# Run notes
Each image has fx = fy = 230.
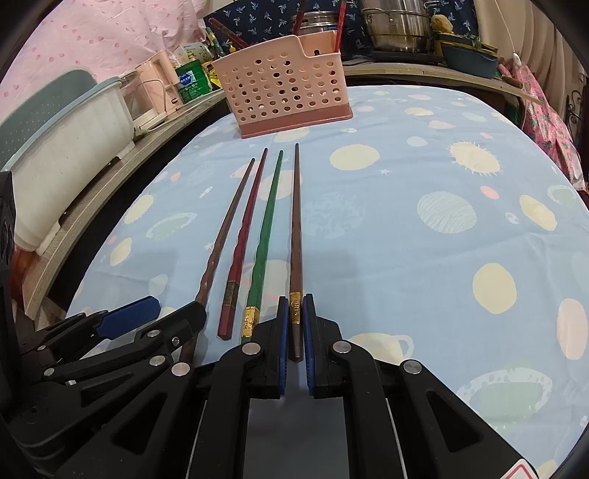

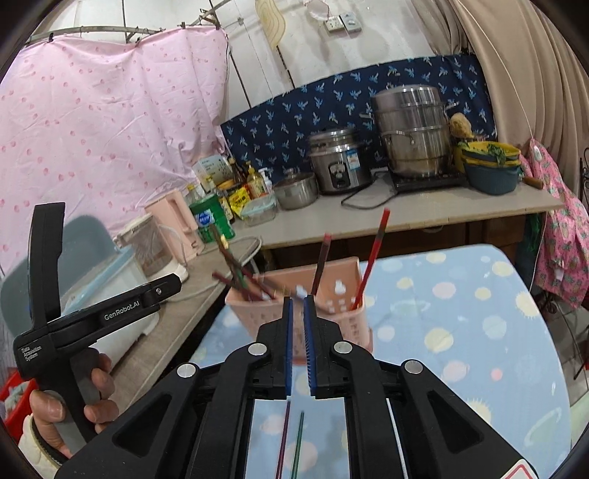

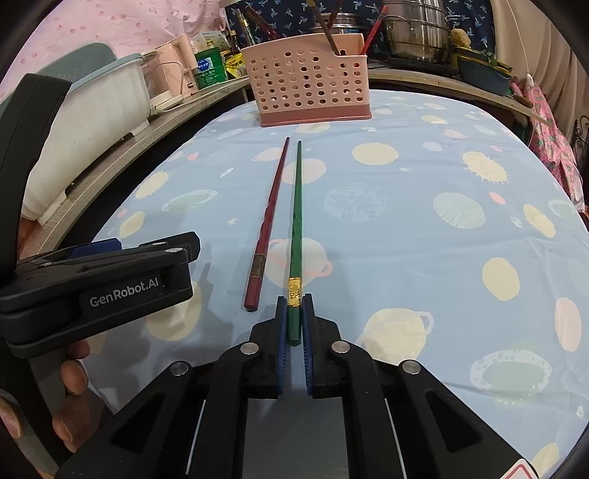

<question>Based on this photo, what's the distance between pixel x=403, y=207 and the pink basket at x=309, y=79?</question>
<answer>In the real scene, pixel x=403, y=207 and the pink basket at x=309, y=79 are separated by 24.6cm, point to point.</answer>
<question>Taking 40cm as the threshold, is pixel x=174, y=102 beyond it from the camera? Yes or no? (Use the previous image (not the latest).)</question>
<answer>yes</answer>
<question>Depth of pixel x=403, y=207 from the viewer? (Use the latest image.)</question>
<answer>Pixel x=403, y=207 lies at roughly 16.6cm from the camera.</answer>
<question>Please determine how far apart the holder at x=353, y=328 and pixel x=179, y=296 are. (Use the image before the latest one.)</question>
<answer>The Euclidean distance from the holder at x=353, y=328 to pixel x=179, y=296 measures 46.1cm.</answer>
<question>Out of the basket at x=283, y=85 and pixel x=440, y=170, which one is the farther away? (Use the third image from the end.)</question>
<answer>Between the basket at x=283, y=85 and pixel x=440, y=170, the object deeper in the scene is the basket at x=283, y=85.</answer>
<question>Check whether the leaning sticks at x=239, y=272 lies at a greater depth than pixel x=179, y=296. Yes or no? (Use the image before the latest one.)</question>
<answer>no</answer>
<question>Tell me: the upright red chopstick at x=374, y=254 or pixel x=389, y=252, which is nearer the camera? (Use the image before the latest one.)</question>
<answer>Looking at the upright red chopstick at x=374, y=254 and pixel x=389, y=252, what sits nearer the lens is the upright red chopstick at x=374, y=254.</answer>
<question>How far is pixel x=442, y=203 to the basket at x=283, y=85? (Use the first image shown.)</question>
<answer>Straight-line distance, pixel x=442, y=203 to the basket at x=283, y=85: 26.2cm.</answer>
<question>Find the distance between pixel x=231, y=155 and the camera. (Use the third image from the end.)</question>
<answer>Relative to the camera, pixel x=231, y=155 sits at a depth of 30.3cm.</answer>
